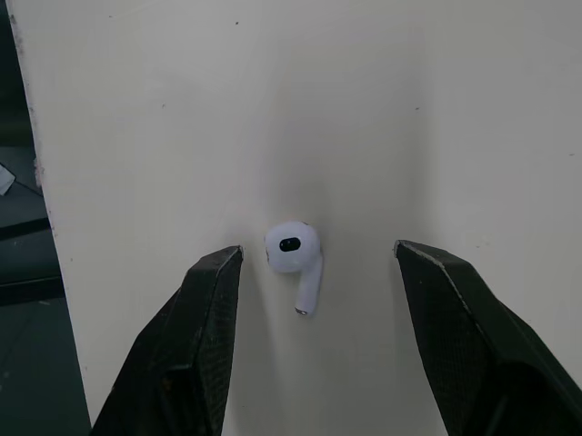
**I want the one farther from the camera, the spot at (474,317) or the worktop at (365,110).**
the worktop at (365,110)

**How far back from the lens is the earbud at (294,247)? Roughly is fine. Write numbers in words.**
one hundred nine millimetres

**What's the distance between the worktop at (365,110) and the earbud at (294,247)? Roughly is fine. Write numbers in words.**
forty-six millimetres

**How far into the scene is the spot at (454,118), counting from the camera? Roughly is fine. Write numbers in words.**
one hundred seven millimetres

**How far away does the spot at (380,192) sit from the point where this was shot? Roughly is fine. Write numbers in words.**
one hundred nine millimetres

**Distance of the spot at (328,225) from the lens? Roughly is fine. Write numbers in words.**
one hundred nine millimetres

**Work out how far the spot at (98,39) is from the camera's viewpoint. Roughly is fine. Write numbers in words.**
one hundred millimetres

